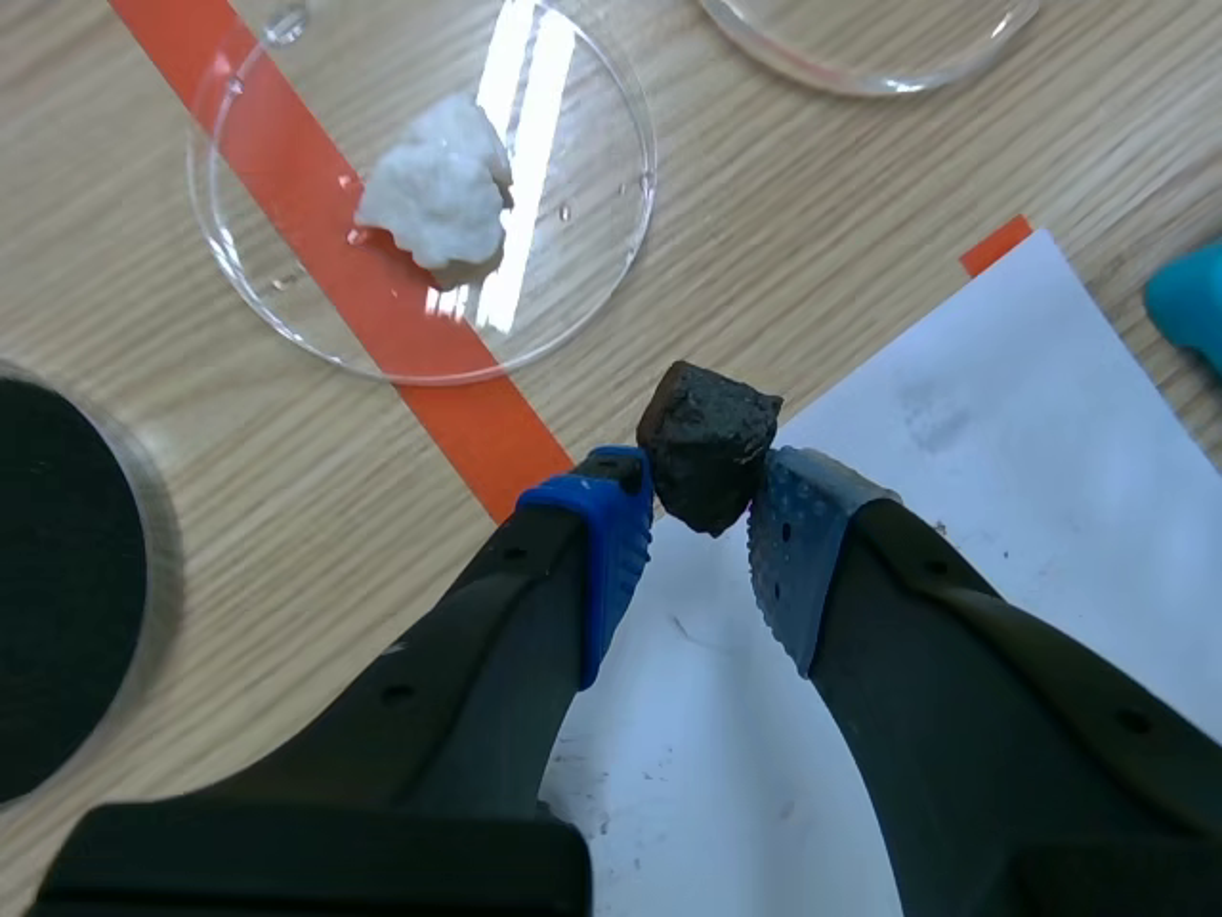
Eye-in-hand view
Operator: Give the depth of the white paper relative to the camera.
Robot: The camera is 0.161 meters from the white paper.
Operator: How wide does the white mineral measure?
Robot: Maybe 0.025 meters.
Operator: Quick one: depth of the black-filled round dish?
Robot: Approximately 0.140 meters.
